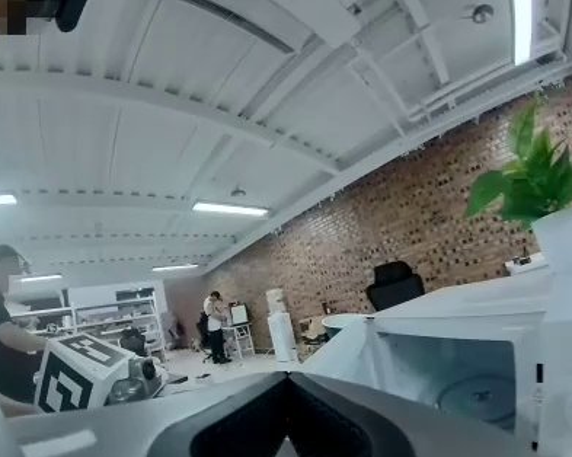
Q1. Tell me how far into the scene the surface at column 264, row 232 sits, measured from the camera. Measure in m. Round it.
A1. Around 4.51 m.

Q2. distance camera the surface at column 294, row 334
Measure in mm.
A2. I'd estimate 3729 mm.

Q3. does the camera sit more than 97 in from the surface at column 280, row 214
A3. yes

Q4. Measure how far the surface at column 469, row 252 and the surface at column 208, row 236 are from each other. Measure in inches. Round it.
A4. Close to 190 in.

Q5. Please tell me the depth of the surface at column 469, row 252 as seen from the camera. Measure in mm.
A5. About 2010 mm from the camera.

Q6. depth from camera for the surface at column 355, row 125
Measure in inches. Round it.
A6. It's roughly 108 in from the lens.

